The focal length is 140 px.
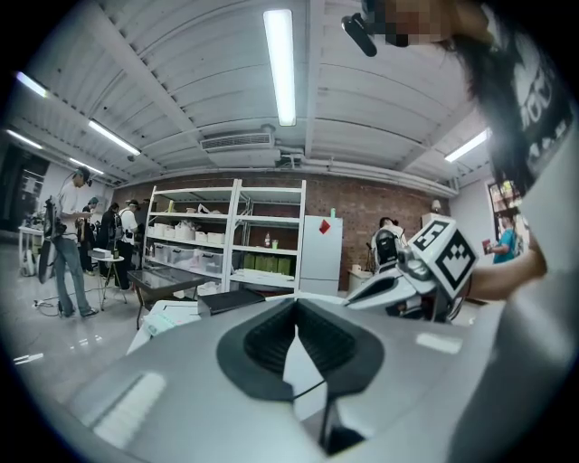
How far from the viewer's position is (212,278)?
1.97 meters

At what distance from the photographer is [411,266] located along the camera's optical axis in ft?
0.48

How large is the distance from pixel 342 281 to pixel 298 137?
271.1cm

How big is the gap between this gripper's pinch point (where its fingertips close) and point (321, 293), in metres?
1.87

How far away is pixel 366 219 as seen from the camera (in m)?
2.46

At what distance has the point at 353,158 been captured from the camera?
2.52m

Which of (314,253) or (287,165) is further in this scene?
(287,165)

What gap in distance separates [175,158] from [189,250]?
8.613ft

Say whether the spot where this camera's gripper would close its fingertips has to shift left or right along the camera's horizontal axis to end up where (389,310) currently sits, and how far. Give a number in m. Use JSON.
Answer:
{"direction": "right", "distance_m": 0.119}

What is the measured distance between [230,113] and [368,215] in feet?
9.82

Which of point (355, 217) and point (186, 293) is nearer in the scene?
point (186, 293)

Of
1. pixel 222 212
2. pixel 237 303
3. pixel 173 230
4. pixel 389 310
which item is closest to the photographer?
pixel 389 310

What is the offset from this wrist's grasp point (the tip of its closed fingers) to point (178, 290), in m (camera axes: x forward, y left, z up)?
(0.853, 1.021, -0.487)

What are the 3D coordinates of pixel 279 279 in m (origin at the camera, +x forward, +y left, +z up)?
(1.802, 0.170, -0.674)

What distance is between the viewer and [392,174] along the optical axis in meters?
2.18

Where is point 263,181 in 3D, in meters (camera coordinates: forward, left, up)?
(2.662, 0.567, 1.011)

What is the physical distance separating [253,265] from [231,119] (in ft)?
7.77

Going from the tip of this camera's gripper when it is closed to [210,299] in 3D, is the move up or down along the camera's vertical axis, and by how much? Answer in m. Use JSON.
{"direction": "down", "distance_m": 0.214}

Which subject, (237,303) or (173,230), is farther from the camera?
(173,230)

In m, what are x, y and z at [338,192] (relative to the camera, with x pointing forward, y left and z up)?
(2.552, -0.928, 0.761)

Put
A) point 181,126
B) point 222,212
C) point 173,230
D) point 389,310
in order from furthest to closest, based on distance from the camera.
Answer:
point 222,212 → point 173,230 → point 181,126 → point 389,310

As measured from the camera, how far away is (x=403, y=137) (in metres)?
1.61

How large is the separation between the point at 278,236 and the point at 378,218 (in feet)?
6.57

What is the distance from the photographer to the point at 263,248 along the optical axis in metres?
1.85

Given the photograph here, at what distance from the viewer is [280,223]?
215.8 centimetres

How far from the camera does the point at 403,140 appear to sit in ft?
5.61

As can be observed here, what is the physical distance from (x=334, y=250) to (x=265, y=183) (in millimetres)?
1863
